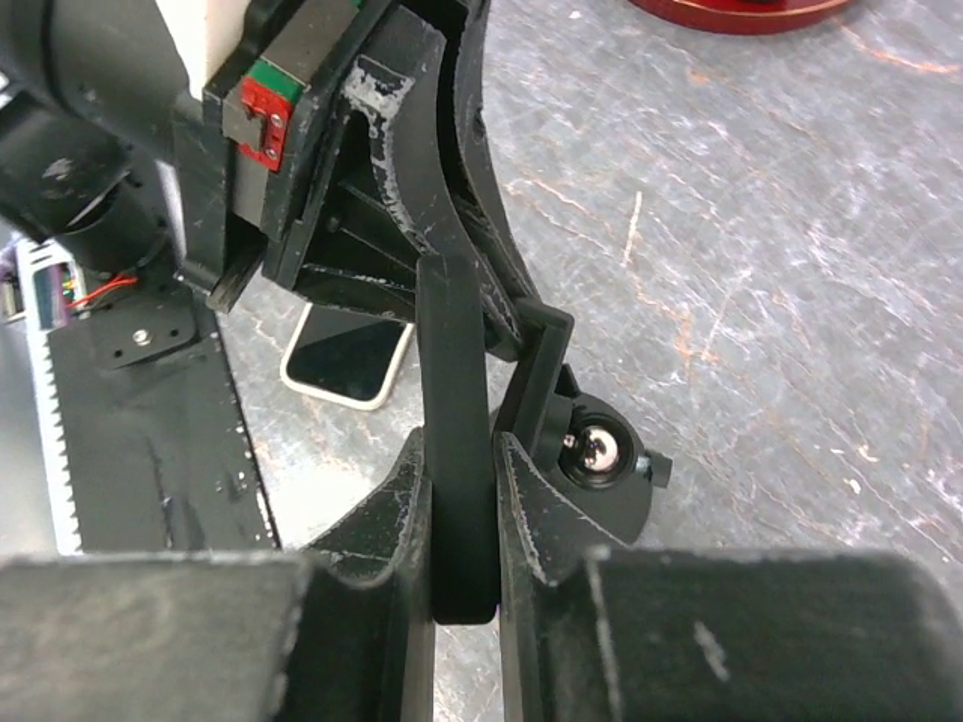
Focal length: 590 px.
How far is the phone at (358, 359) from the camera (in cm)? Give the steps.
Real size: about 7.7 cm
Opposite edges: (292, 341), (398, 371)
Apparent size = sqrt((398 - 292)^2 + (371 - 341)^2) = 110 px
Distance = focal length * real size / apparent size = 590 * 7.7 / 110 = 41.3 cm
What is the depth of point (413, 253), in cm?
16.6
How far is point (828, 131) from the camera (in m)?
0.476
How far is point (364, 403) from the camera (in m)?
0.390
